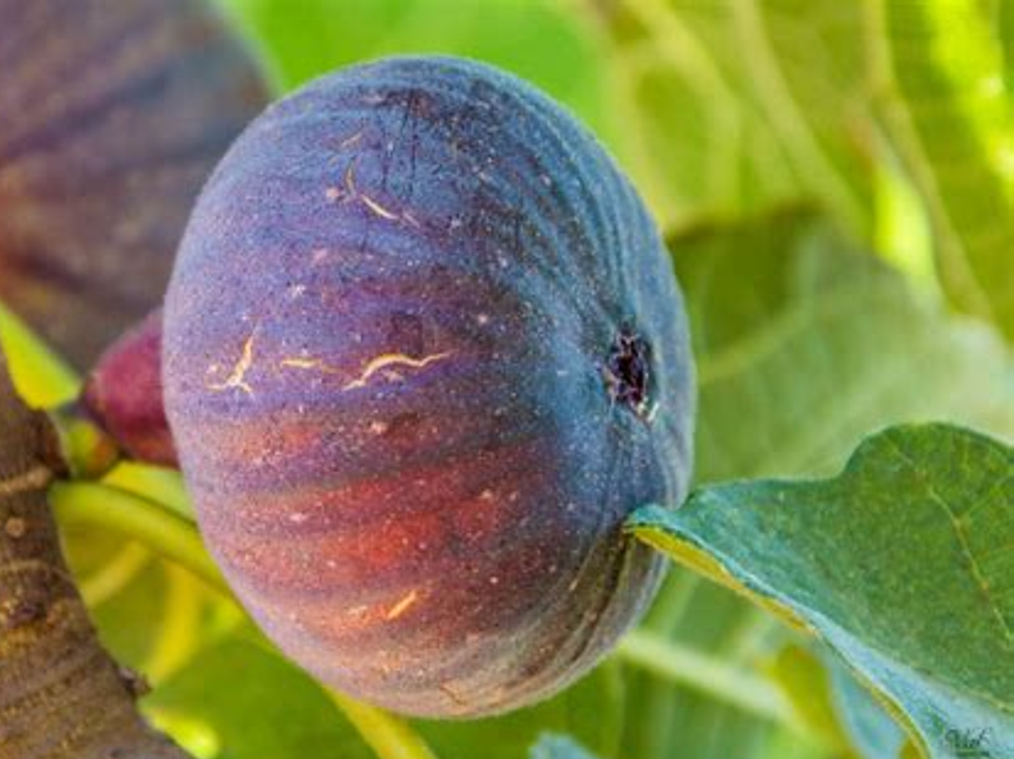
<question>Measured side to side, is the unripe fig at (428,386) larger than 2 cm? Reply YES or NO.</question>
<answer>YES.</answer>
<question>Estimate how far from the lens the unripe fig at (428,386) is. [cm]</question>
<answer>Approx. 22.1 cm.</answer>
